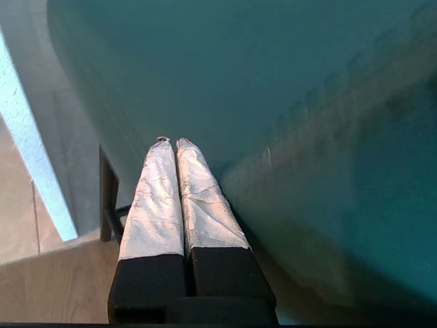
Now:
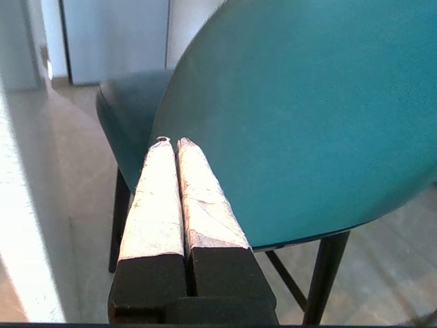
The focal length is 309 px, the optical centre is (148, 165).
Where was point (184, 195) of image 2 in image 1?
on the gripper
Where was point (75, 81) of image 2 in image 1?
out of view
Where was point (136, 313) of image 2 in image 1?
on the gripper
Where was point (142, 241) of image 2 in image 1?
on the gripper
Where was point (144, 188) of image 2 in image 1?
on the gripper
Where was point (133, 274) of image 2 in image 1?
on the gripper
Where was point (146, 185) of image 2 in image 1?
on the gripper
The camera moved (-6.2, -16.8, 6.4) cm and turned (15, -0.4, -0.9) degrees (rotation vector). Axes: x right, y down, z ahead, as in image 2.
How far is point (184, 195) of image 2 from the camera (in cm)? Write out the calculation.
Same point in image 1: it moves with the camera, so can't triangulate
Depth ≈ 10.0 cm
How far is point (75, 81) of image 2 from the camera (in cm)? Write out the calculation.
Same point in image 1: out of view, so can't triangulate
Depth ≈ 197.1 cm
